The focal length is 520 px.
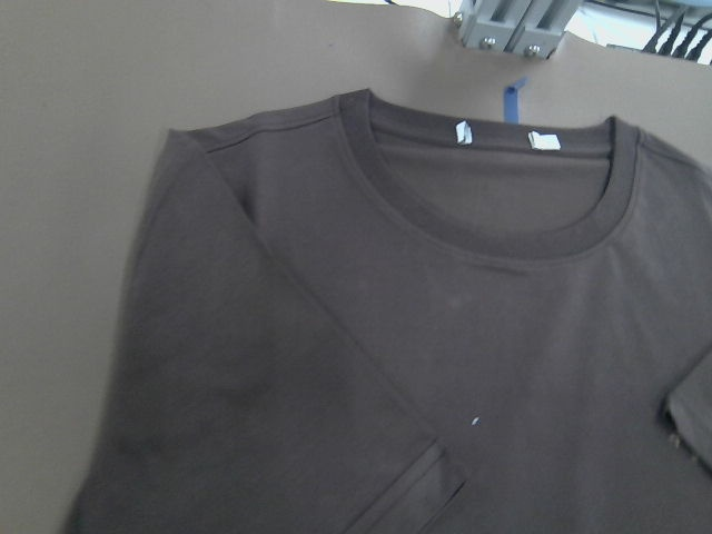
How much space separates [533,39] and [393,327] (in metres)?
0.222

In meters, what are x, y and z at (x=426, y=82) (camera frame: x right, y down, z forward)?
(0.046, -0.123, 0.340)

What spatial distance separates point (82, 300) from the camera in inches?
9.85

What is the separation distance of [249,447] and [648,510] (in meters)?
0.196

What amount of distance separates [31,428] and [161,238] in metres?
0.105

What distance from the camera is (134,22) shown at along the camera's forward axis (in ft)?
1.056

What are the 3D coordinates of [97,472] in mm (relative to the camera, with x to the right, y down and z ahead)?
(-112, 87, 223)

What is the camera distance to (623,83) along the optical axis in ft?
1.215

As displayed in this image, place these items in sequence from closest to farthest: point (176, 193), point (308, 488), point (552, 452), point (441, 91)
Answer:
point (308, 488) < point (552, 452) < point (176, 193) < point (441, 91)

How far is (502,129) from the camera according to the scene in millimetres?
335

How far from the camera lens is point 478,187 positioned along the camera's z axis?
1.034ft

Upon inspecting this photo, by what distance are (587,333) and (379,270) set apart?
0.121 metres

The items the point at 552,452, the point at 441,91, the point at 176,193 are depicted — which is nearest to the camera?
the point at 552,452

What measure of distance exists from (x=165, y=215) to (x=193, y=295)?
0.048 m

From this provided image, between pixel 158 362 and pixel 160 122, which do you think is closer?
pixel 158 362

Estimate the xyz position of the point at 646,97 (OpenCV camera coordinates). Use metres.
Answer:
(0.208, -0.124, 0.369)

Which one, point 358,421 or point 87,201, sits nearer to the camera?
point 358,421

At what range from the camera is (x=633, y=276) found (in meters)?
0.307

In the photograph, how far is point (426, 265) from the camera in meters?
0.288

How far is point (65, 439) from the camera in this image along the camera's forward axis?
0.740 feet

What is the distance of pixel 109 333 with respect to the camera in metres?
0.246

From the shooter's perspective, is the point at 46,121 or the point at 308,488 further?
the point at 46,121

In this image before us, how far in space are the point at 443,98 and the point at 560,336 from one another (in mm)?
167
